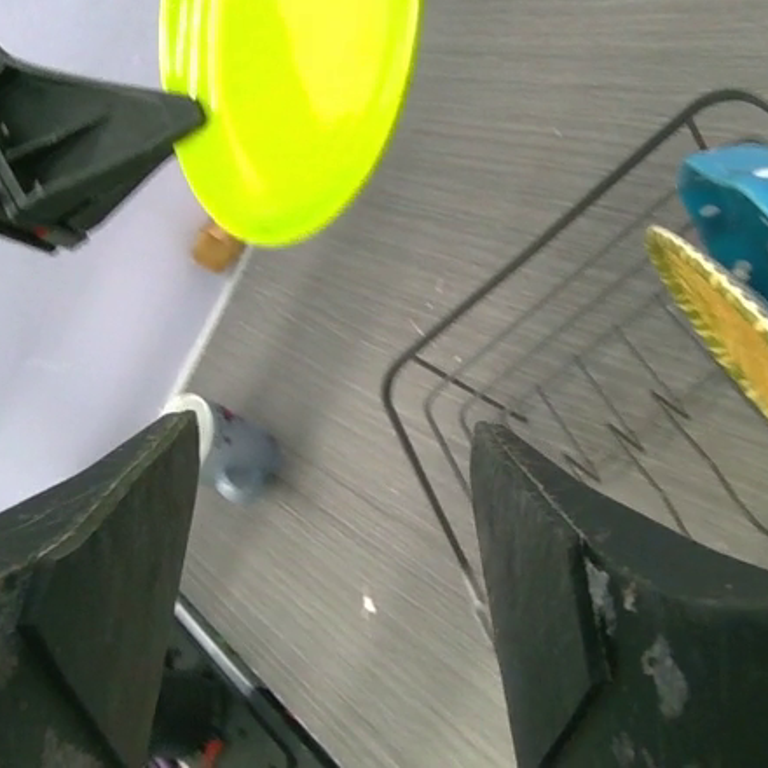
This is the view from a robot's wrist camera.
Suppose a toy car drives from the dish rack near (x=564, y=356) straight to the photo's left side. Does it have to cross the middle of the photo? yes
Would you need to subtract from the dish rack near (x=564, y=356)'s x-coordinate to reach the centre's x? yes
